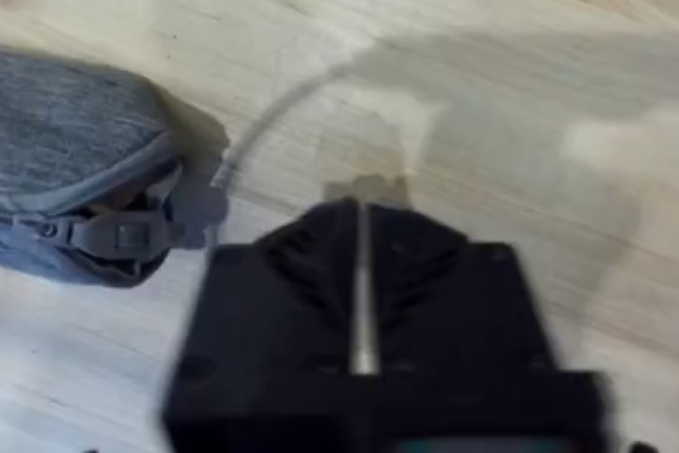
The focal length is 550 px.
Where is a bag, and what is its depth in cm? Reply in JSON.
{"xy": [29, 166], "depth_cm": 19.2}
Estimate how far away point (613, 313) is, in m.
0.26
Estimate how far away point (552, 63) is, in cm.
24.3
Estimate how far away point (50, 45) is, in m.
0.25
